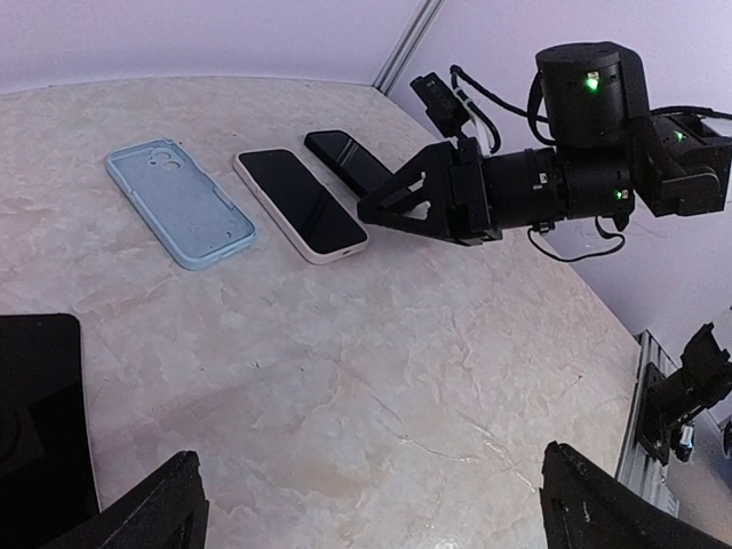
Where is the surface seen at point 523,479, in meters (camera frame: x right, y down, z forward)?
(0.127, 0.166, 0.284)

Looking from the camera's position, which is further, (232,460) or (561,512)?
(232,460)

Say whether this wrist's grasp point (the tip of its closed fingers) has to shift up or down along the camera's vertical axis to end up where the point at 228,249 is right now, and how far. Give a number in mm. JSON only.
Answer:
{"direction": "up", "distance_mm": 70}

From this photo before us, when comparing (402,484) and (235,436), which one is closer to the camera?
(235,436)

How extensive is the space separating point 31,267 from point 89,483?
154 mm

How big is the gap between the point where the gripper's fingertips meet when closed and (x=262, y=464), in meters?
0.144

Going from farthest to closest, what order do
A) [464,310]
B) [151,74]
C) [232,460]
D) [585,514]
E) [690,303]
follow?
[690,303], [151,74], [464,310], [232,460], [585,514]

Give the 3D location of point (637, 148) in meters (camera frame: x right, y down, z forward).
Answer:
(0.182, -0.086, 0.221)

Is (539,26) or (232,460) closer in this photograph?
(232,460)

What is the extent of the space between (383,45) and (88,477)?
32.40 inches

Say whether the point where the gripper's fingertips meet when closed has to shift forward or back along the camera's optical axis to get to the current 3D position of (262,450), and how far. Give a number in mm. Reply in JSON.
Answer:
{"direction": "forward", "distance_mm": 122}

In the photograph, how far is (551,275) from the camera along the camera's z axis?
563 mm

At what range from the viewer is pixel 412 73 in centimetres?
79.2

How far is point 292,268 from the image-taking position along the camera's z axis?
1.077 feet

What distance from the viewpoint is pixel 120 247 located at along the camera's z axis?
25.8 centimetres

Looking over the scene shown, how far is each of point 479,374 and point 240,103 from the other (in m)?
0.431

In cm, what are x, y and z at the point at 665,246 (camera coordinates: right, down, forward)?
(52.5, -5.1, 57.8)

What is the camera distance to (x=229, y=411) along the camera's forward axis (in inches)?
8.79

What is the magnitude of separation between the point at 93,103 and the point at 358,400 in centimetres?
40.8

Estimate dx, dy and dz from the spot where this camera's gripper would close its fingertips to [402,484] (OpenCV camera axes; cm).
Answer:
(2.2, 8.6, 14.6)

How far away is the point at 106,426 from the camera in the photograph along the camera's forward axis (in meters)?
0.179

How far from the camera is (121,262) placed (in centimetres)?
25.1

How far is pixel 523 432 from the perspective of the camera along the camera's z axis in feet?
1.050

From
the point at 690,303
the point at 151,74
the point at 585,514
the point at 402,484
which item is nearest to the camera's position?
the point at 585,514

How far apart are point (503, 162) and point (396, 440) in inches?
8.13

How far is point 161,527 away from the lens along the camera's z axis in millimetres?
70

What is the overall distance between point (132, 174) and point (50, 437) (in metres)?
0.235
